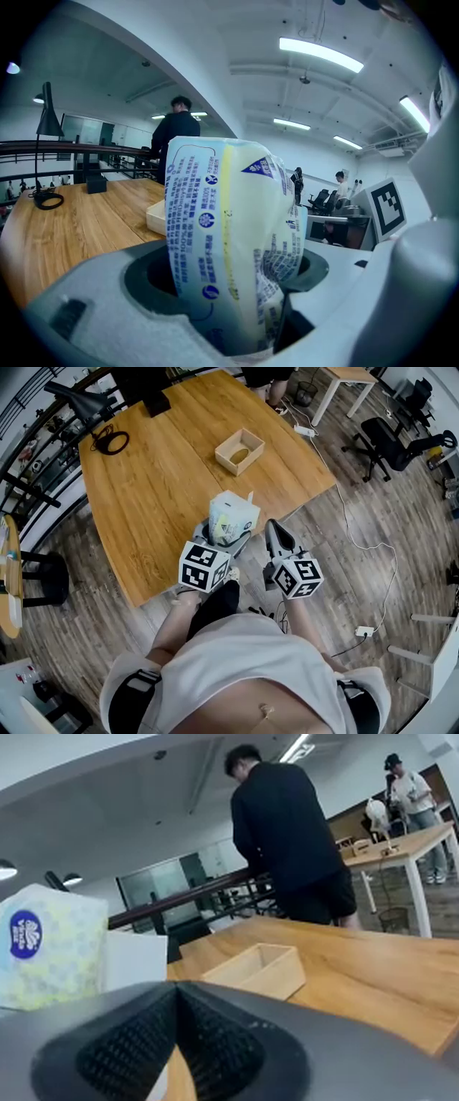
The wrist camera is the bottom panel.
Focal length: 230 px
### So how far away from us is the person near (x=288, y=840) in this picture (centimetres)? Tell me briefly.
From the viewpoint of this photo, the person near (x=288, y=840) is 113.1cm away.

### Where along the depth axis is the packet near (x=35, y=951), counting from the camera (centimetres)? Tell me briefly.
The depth of the packet near (x=35, y=951) is 9.3cm.

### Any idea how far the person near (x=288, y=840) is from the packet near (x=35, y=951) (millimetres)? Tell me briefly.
The 3D distance between the person near (x=288, y=840) and the packet near (x=35, y=951) comes to 1187mm.

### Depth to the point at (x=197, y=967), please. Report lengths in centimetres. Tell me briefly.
Seen from the camera, the point at (x=197, y=967) lies at a depth of 76.2cm.

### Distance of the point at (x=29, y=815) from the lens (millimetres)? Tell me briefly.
The point at (x=29, y=815) lies at roughly 2933mm from the camera.

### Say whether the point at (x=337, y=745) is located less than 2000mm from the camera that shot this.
no

